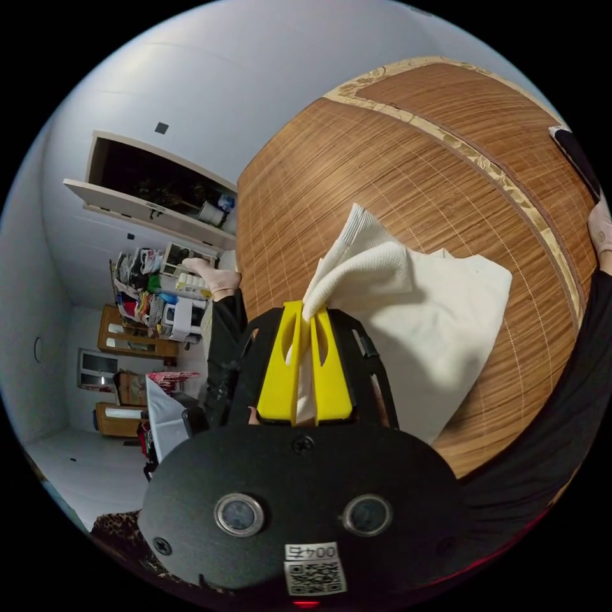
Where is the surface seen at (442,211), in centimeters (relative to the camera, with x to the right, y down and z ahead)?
(29.3, -21.2, 28.2)

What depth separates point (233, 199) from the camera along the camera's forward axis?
11.060 feet

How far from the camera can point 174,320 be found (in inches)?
96.55

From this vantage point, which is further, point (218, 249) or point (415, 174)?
point (218, 249)

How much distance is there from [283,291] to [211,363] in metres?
0.382

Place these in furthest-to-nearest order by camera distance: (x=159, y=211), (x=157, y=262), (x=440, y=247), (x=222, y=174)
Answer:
1. (x=157, y=262)
2. (x=222, y=174)
3. (x=159, y=211)
4. (x=440, y=247)

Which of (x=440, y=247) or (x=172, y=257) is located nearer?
(x=440, y=247)

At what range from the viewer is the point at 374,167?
406mm

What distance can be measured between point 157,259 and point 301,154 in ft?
9.494

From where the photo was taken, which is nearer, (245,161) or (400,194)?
(400,194)

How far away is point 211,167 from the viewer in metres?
1.541

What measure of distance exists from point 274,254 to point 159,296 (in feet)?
9.798

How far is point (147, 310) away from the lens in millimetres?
2231

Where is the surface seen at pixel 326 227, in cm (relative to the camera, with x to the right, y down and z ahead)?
(5.5, -24.3, 49.2)

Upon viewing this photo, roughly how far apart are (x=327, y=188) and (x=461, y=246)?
44.9cm

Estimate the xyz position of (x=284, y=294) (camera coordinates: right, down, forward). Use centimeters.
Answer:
(-7.3, -4.7, 56.2)

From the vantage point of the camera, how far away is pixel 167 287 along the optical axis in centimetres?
245.8

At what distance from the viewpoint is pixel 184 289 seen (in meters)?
2.581

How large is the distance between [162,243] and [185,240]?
45.4 centimetres

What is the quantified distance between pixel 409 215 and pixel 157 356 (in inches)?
257.02

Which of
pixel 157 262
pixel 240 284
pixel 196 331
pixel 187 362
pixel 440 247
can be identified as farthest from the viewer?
pixel 187 362

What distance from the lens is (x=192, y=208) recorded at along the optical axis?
307.0 cm

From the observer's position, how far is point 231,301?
725 mm
